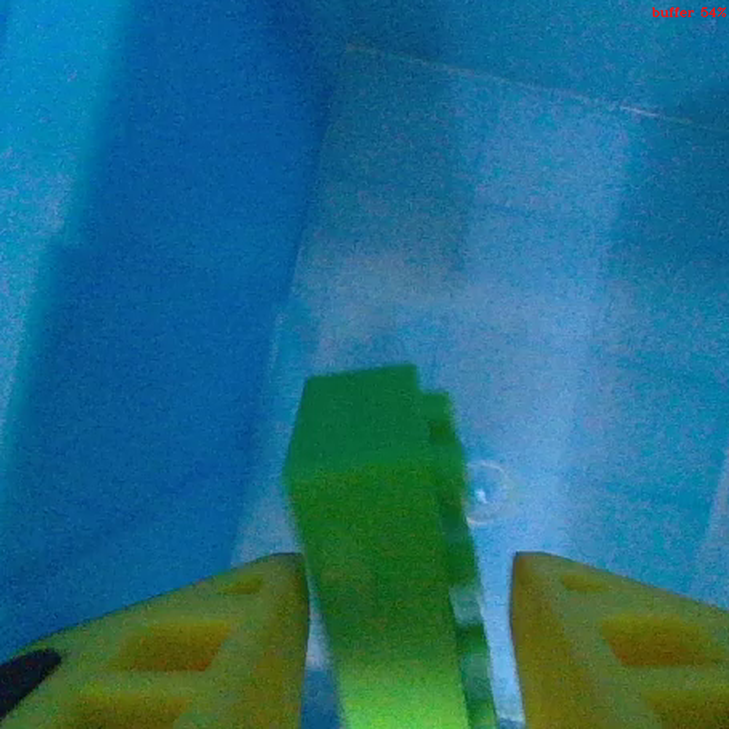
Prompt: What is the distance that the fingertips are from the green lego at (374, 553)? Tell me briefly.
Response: 2.2 cm.

